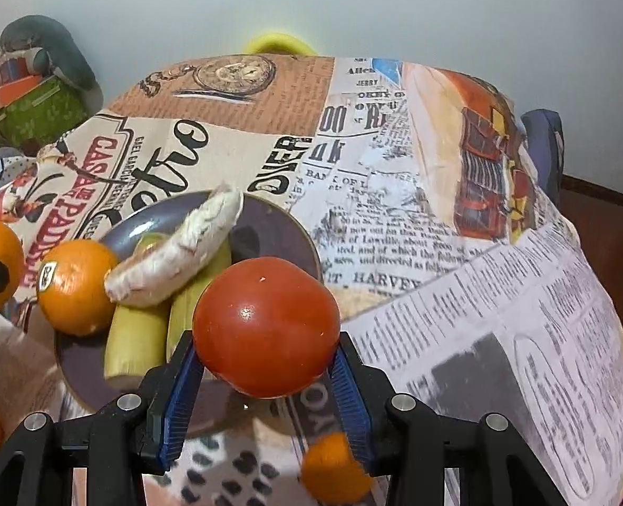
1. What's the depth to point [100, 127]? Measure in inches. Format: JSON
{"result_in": 14.4}
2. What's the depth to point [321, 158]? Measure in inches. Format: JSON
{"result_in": 13.2}
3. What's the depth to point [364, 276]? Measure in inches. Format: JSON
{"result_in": 8.8}
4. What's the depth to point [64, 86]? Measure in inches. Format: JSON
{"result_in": 40.7}
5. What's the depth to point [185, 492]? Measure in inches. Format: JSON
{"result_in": 5.0}
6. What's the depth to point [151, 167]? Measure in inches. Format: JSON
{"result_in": 13.7}
